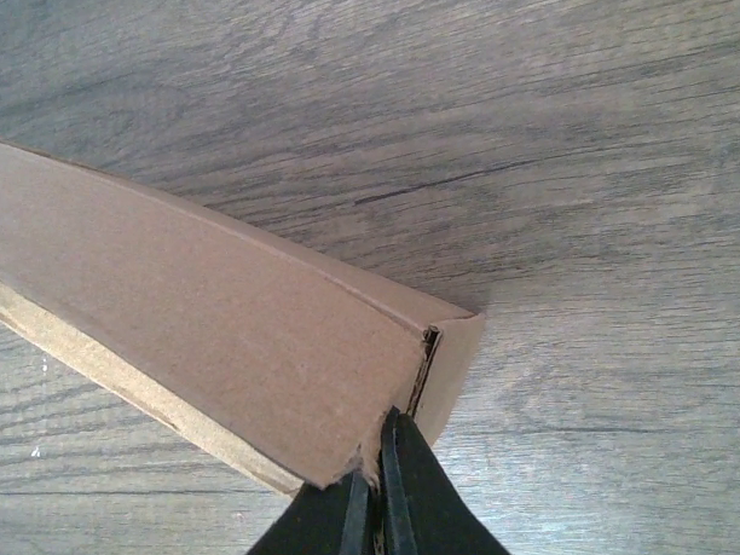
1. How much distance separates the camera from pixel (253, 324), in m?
0.101 meters.
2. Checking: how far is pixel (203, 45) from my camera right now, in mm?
241 millimeters.
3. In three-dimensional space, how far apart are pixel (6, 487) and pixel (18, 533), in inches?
1.0 inches.
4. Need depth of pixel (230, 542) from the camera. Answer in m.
0.220 meters.
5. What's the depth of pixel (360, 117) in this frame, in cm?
21.1 centimeters.
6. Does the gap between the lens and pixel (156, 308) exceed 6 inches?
No.
